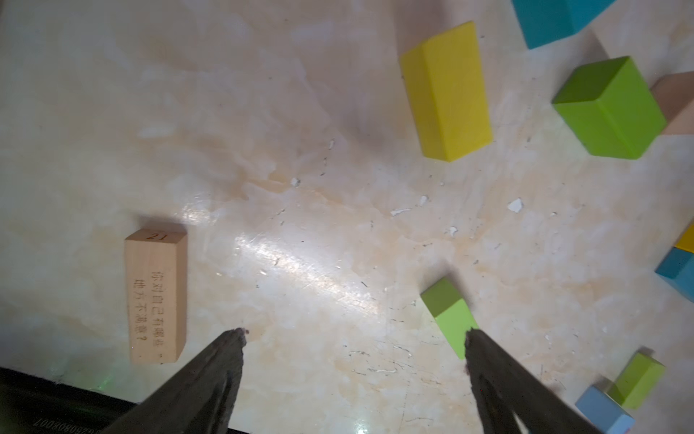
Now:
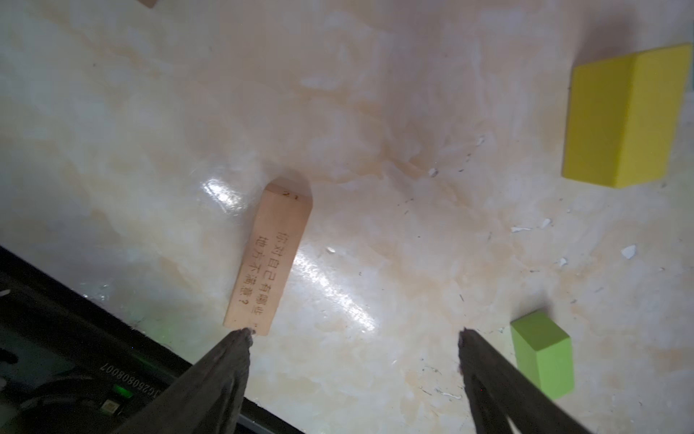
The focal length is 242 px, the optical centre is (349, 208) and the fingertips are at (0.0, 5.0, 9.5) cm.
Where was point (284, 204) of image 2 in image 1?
[148, 248]
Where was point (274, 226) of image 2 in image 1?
[145, 268]
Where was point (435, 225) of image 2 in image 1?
[314, 227]
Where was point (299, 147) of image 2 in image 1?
[157, 191]
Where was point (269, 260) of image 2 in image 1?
[153, 298]
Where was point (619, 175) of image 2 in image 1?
[447, 149]
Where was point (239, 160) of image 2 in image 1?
[105, 215]
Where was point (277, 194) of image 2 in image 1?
[139, 240]
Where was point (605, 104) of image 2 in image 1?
[421, 89]
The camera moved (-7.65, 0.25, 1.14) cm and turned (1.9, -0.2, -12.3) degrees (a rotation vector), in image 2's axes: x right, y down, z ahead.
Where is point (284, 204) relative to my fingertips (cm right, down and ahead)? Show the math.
Same point in image 1: (148, 248)
Lens distortion: small
Without the rotation = (148, 248) rotated by (-1.9, 0.2, 12.3) degrees = (144, 212)
Shift in x = 144 − 284 = -140 px
Pixels from centre = 144 − 349 = -205 px
Depth = (focal length × move right − pixels from centre × move ahead) / shift = (242 × (-7.65) − (-205) × 1.14) / (-140) = (-1851.3 − (-233.7)) / (-140) = -1617.6 / (-140) = 11.6 cm
Right of the camera = (x − centre x) × depth / focal length = (284 − 349) × 11.6 / 242 = -3.1 cm
Down from the camera = (y − centre y) × depth / focal length = (204 − 208) × 11.6 / 242 = -0.2 cm
Offset = (right, down, depth) − fingertips = (-3.1, -0.2, 11.6) − (0.0, 5.0, 9.5) = (-3.1, -5.2, 2.1) cm
Would closing now pinch that exact spot? no
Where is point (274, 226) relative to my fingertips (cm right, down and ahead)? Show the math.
Same point in image 1: (145, 268)
Lens distortion: small
Without the rotation = (145, 268) rotated by (-1.9, 0.2, 12.3) degrees = (136, 231)
Shift in x = 136 − 274 = -138 px
Pixels from centre = 136 − 349 = -213 px
Depth = (focal length × move right − pixels from centre × move ahead) / shift = (242 × (-7.65) − (-213) × 1.14) / (-138) = (-1851.3 − (-242.82)) / (-138) = -1608.48 / (-138) = 11.7 cm
Right of the camera = (x − centre x) × depth / focal length = (274 − 349) × 11.7 / 242 = -3.6 cm
Down from the camera = (y − centre y) × depth / focal length = (226 − 208) × 11.7 / 242 = 0.9 cm
Offset = (right, down, depth) − fingertips = (-3.6, 0.9, 11.7) − (0.0, 5.0, 9.5) = (-3.6, -4.1, 2.2) cm
Would closing now pinch that exact spot? no
